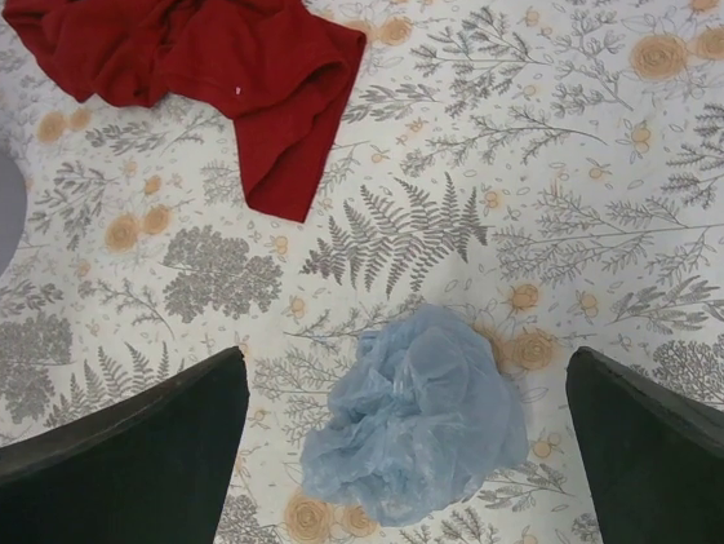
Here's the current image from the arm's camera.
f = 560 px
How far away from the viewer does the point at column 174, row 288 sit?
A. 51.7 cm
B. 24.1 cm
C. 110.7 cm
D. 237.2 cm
A. 51.7 cm
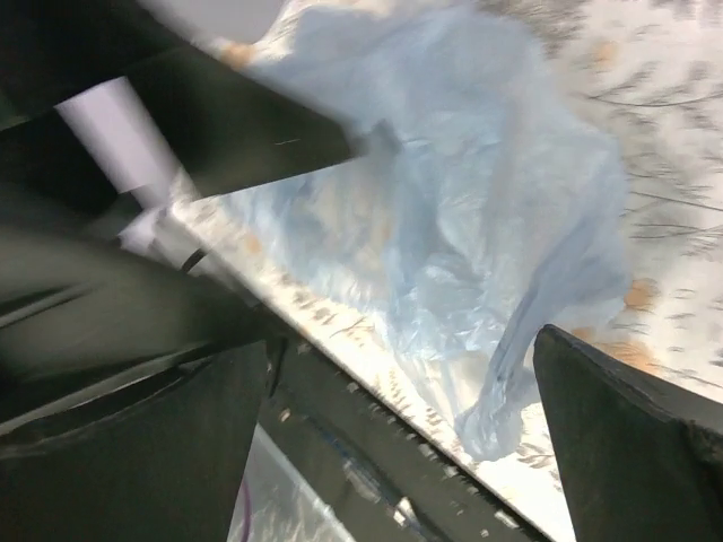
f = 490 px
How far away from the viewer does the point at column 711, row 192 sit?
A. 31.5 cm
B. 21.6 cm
B. 21.6 cm
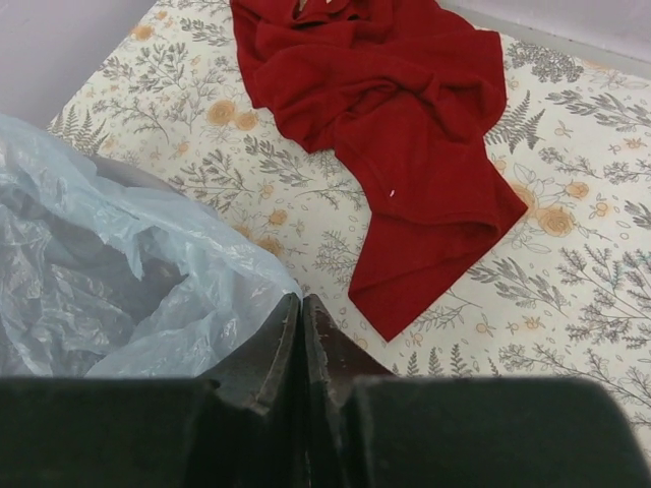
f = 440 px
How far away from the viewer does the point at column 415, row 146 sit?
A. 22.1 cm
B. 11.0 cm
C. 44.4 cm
C. 44.4 cm
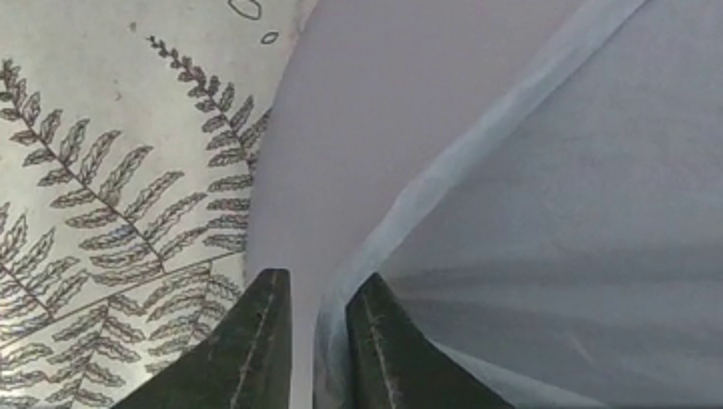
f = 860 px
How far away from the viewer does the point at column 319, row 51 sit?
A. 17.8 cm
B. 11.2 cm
A. 17.8 cm
